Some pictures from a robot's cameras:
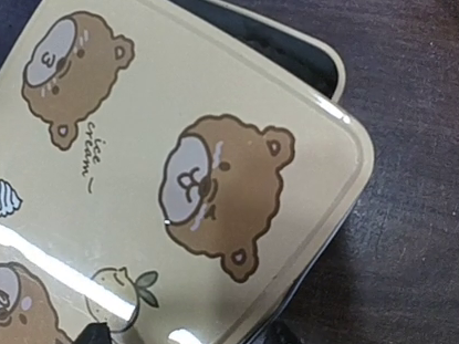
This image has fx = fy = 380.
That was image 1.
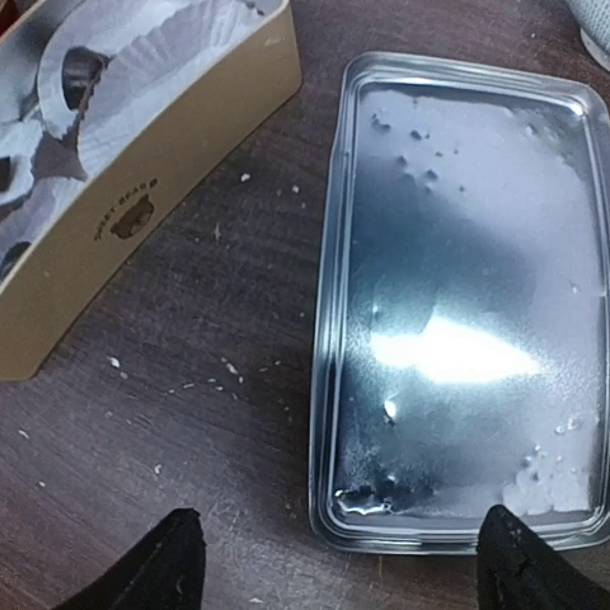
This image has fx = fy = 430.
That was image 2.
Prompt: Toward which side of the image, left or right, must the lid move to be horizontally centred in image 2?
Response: Left.

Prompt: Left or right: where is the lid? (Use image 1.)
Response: Left.

